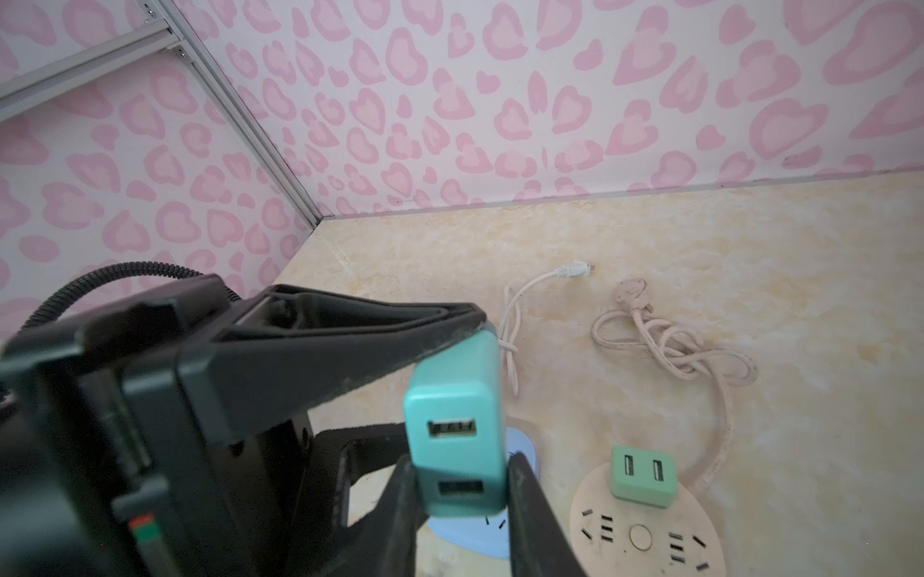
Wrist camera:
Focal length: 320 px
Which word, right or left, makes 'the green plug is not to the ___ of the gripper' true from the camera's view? left
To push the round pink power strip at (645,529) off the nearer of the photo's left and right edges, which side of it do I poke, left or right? left
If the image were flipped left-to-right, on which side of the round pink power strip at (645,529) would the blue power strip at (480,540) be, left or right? right
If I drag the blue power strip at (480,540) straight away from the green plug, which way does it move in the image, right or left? left
